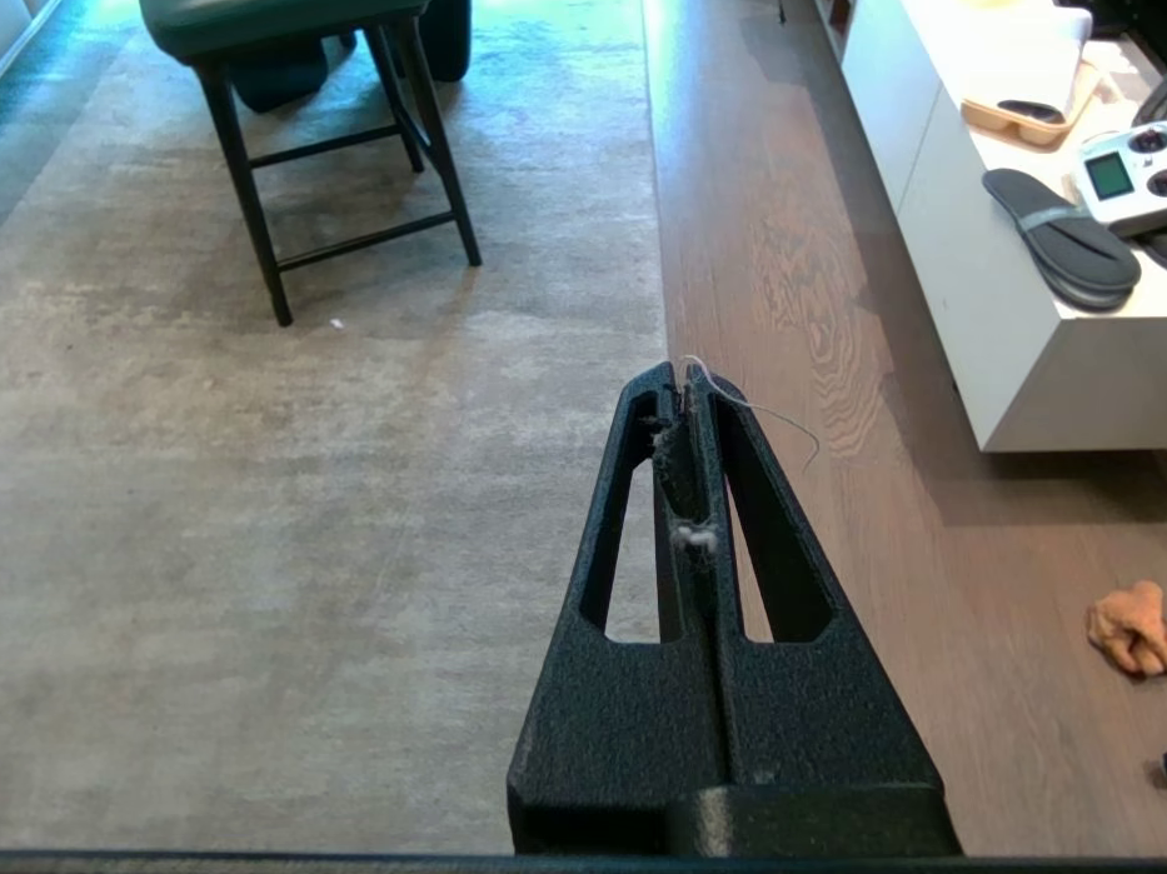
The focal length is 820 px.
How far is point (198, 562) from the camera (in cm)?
129.1
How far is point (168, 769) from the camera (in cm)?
110.5
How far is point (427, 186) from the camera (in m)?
1.860
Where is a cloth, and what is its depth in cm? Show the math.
Location: (1136, 630)
Edges: (1115, 590), (1149, 676)
Apparent size = √((1149 - 1115)² + (676 - 590)²) = 92 px
Actual size ≈ 12.4 cm
Depth = focal length · actual size / apparent size = 820 · 12.4 / 92 = 110.5 cm
